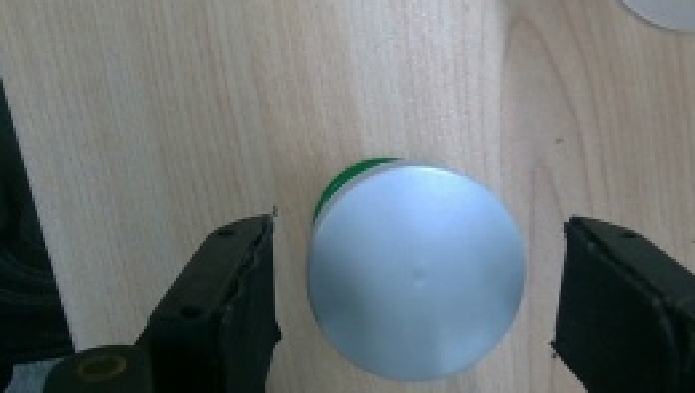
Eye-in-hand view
Question: am i right that the spot at pixel <354, 62> is further from camera than the jar located at <418, 290>
A: No B: Yes
Answer: B

Question: Please report the distance between the lens and the spot at pixel <415, 362>.
A: 2.3 in B: 1.2 in C: 4.3 in D: 8.0 in
Answer: C

Question: what is distance of the spot at pixel <137, 233> to the camera
A: 9.4 in B: 21.6 in C: 14.2 in D: 6.2 in
Answer: D

